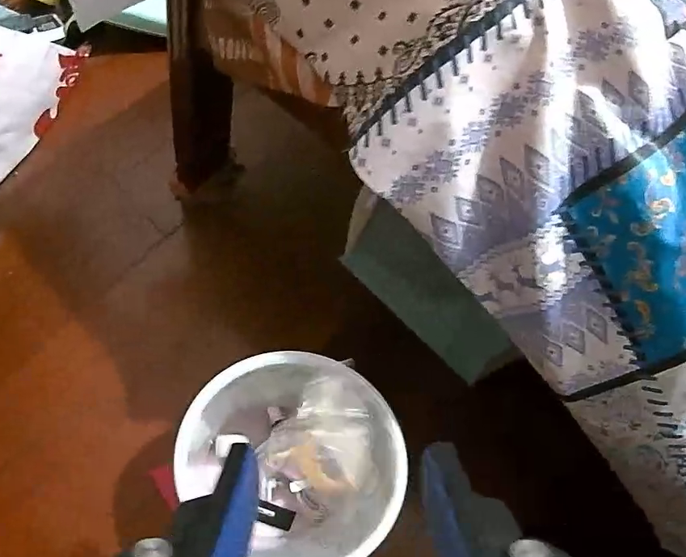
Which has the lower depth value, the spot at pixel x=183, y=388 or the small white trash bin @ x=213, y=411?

The small white trash bin @ x=213, y=411.

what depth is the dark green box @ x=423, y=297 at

57.9 centimetres.

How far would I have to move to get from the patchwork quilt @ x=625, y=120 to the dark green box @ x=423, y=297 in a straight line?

36.7 centimetres.

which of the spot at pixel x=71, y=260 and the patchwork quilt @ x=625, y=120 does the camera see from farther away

The spot at pixel x=71, y=260.

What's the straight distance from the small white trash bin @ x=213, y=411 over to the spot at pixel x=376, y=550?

28.2 centimetres.

